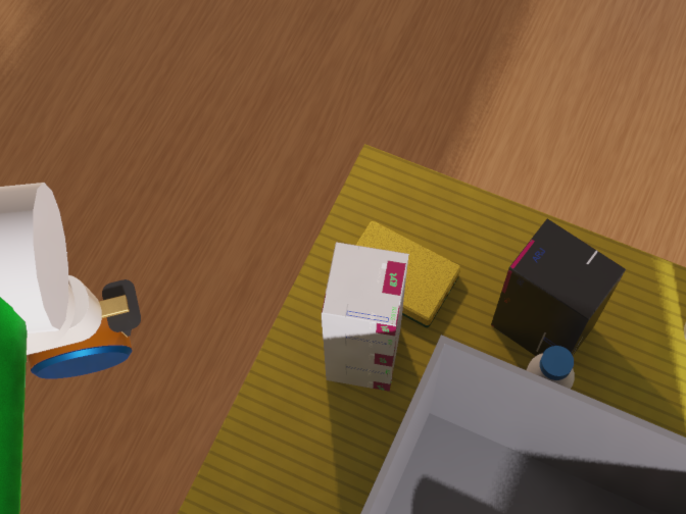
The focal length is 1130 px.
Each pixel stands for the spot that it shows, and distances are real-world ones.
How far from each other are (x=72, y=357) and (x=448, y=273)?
46.3cm

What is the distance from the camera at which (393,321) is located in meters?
1.016

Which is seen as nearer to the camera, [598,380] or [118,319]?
[118,319]

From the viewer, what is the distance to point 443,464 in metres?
1.161

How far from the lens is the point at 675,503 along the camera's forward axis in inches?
42.94

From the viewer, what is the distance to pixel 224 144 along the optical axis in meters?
2.278

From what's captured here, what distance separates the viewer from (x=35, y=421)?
6.715 ft

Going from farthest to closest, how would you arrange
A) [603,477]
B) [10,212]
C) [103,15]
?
[103,15] > [603,477] > [10,212]

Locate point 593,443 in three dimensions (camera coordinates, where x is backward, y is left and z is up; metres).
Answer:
(-1.042, -0.230, -0.171)

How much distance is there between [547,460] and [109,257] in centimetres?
124.0

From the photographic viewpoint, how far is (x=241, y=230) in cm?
219.9

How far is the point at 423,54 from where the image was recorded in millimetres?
2361

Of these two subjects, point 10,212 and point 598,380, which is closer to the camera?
point 10,212

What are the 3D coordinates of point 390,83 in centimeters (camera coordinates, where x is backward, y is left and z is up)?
(-233.3, -9.8, 35.9)

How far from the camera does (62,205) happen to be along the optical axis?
2226 millimetres

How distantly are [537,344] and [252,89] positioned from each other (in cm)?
129.0

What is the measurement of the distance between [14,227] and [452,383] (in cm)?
54.0

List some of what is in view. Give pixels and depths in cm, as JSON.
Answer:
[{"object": "box", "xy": [363, 315], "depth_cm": 101.8}]
